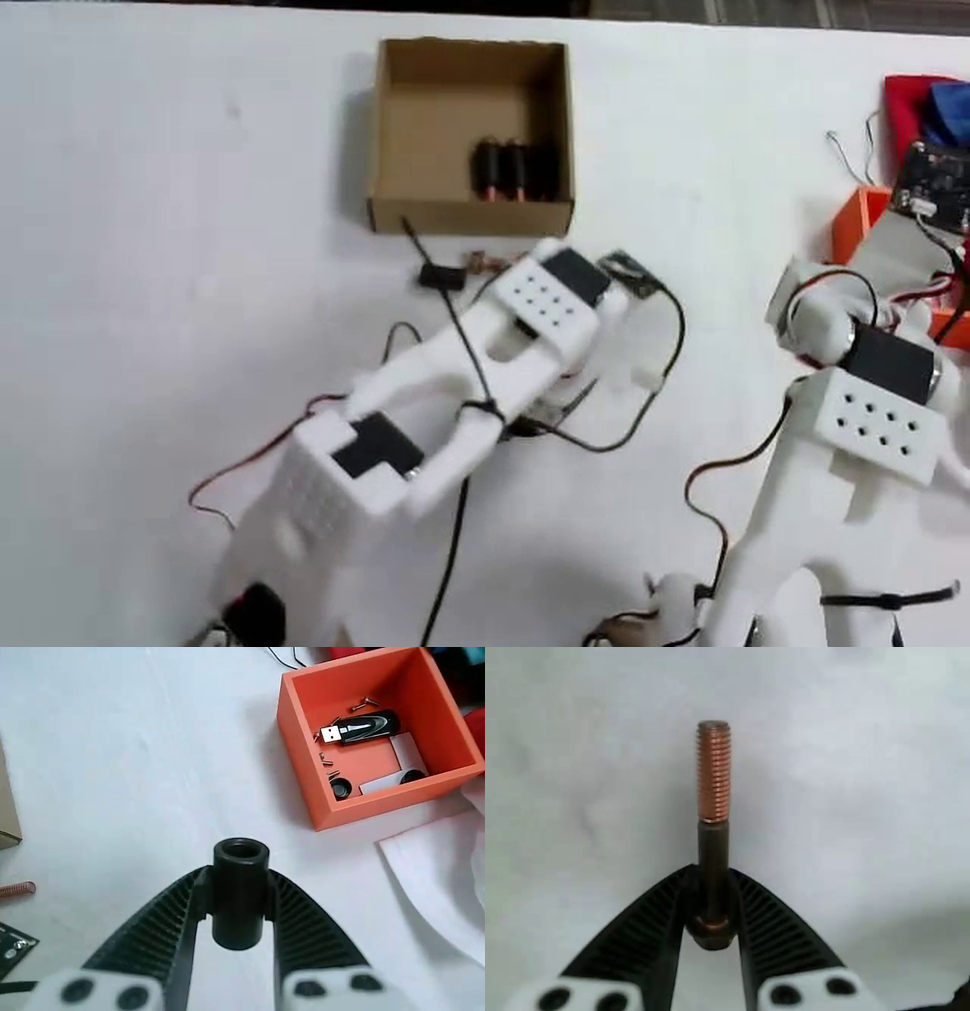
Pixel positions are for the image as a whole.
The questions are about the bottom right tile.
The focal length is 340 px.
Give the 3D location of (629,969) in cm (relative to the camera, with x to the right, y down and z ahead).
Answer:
(-2.4, 3.5, 8.4)

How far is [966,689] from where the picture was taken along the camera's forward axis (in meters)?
0.10

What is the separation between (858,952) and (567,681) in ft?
0.56

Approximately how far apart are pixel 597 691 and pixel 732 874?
2.86 inches

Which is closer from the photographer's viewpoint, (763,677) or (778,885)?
(763,677)

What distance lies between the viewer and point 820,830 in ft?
0.41

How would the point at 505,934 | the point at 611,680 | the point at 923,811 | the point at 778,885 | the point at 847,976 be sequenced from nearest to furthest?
1. the point at 847,976
2. the point at 611,680
3. the point at 923,811
4. the point at 778,885
5. the point at 505,934

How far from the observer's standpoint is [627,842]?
0.13 meters

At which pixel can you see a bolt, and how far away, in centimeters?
(713, 776), 9.6 centimeters

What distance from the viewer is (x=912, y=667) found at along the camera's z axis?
0.307 feet

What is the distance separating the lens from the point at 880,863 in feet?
0.45

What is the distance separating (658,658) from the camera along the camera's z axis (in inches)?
3.67

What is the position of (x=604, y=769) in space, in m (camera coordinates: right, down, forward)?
(-0.041, -0.019, 0.113)

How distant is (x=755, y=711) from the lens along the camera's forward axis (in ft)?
0.33

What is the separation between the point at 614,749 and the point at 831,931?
0.12 m

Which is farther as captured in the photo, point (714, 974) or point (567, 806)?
point (714, 974)

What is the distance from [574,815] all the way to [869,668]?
0.348 feet

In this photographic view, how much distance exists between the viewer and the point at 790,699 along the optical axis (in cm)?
9.9
